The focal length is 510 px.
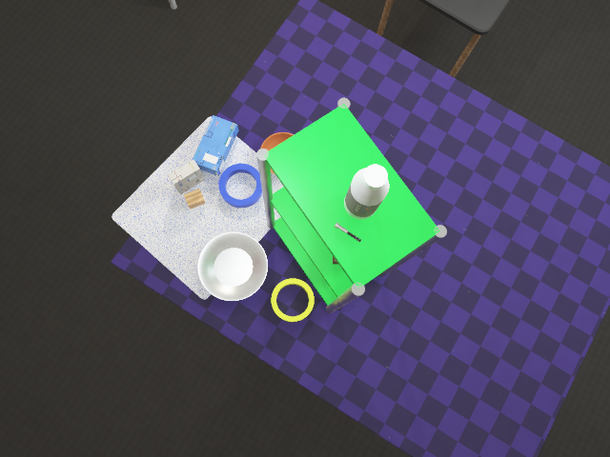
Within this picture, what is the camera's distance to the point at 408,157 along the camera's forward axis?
4.229 ft

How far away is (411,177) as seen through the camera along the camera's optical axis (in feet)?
4.19

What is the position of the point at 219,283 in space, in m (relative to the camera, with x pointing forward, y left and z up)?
(1.195, 0.200, -0.128)

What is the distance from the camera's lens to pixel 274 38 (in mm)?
1347

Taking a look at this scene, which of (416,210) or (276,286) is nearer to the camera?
(416,210)

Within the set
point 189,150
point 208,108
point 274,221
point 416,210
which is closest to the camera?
point 416,210

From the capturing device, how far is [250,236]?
1.21m

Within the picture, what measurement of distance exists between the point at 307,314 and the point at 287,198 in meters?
0.31

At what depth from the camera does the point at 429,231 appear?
754 millimetres

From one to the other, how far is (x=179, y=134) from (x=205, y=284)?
1.27 meters

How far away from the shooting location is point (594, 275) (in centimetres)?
124.1

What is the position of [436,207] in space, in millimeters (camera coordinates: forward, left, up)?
(1264, -325, 53)

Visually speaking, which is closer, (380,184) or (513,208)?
(380,184)

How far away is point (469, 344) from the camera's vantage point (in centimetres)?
119.4

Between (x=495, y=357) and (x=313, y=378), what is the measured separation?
42.8 centimetres

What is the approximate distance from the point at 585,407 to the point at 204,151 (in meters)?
1.88

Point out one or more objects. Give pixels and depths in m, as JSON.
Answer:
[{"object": "box", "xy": [215, 145], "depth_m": 1.232}, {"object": "plate", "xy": [233, 266], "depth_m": 1.207}, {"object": "block", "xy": [194, 198], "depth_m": 1.214}]

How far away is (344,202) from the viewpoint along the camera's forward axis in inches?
29.64
